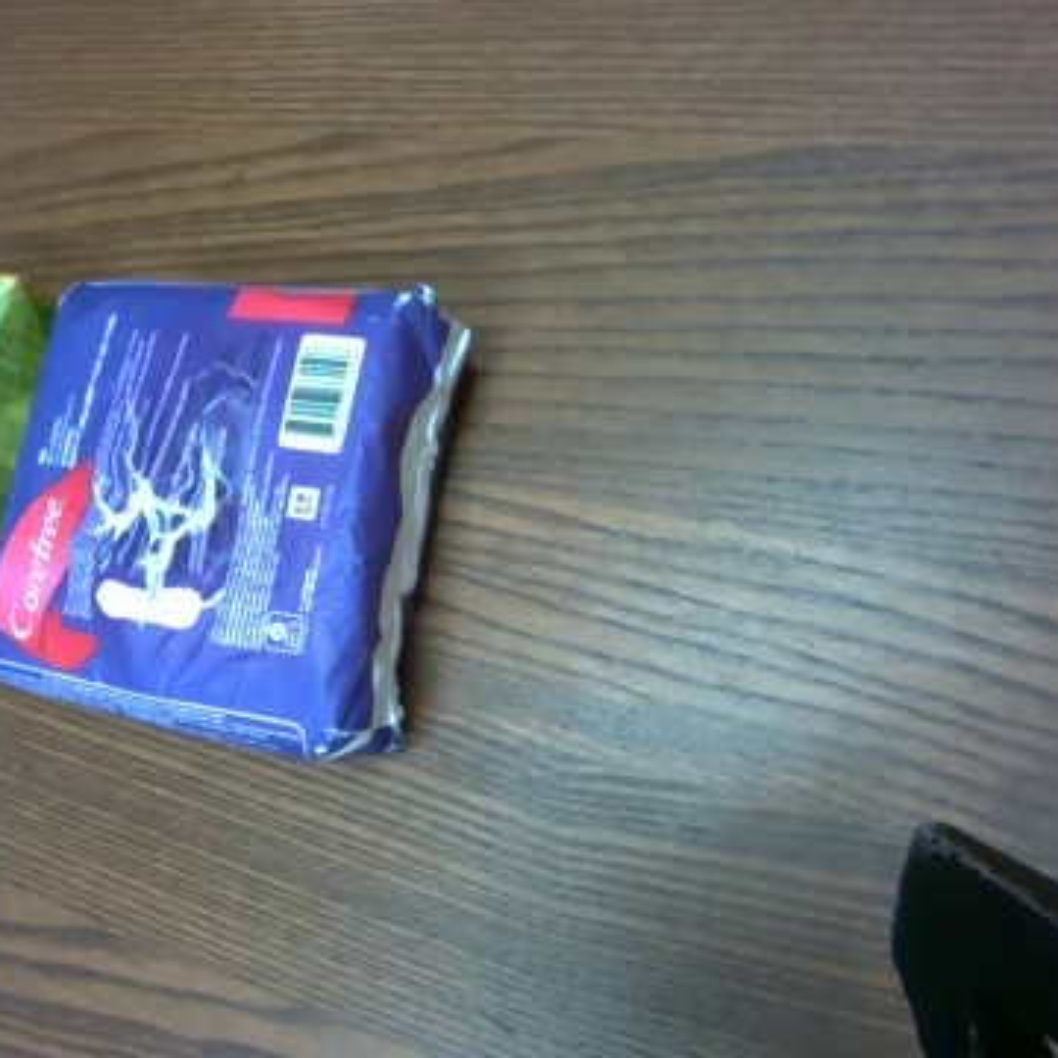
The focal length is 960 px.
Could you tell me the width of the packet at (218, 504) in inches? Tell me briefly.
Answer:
Just about 4.8 inches.
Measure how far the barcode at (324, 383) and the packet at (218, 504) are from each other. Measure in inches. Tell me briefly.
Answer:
About 1.7 inches apart.
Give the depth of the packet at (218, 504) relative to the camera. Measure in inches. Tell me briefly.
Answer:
It's about 10.1 inches away.
